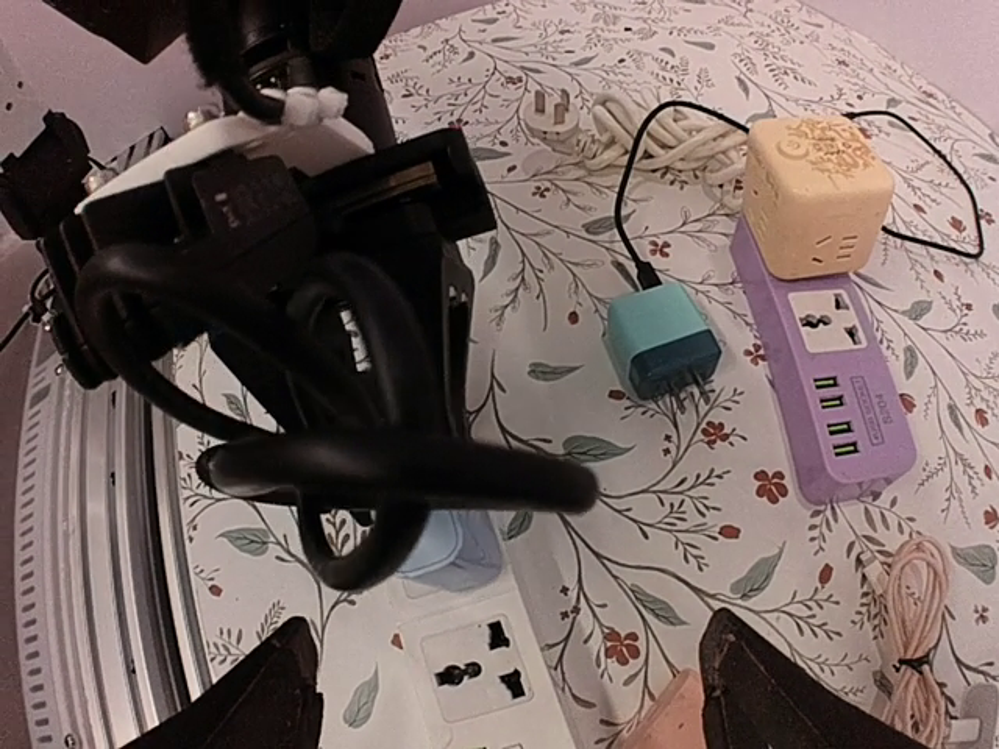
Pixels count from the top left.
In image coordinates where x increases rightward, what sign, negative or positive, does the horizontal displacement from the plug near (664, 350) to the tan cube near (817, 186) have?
positive
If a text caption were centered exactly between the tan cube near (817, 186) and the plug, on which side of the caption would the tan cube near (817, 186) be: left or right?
right
